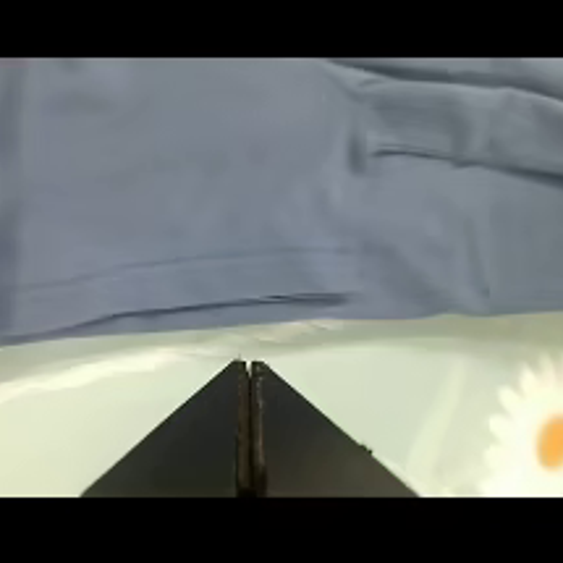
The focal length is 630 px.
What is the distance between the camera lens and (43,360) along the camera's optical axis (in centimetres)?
27.0

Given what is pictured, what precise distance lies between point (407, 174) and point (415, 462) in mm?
162

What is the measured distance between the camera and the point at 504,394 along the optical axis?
0.386 m

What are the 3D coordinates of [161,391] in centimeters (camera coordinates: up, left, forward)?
(-5.2, 5.6, 29.2)

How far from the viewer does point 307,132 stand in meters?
0.326

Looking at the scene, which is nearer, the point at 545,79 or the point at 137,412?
the point at 137,412

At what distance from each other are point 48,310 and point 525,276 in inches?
10.97

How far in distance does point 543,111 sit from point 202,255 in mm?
241

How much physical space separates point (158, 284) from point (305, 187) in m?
0.092

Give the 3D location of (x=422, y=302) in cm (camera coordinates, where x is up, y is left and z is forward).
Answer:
(-1.2, -8.0, 35.8)

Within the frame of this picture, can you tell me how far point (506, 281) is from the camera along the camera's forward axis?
385mm

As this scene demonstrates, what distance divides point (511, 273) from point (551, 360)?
6.5 cm

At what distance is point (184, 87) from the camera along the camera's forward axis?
29.7 cm

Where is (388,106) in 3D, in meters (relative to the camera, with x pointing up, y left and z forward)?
(0.096, -0.059, 0.347)

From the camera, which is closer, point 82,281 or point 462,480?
point 82,281

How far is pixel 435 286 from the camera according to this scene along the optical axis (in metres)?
0.361

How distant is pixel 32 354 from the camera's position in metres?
0.268

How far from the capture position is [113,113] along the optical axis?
283 mm

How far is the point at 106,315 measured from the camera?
0.281 metres

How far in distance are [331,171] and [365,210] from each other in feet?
0.095

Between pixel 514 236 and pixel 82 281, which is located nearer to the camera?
pixel 82 281
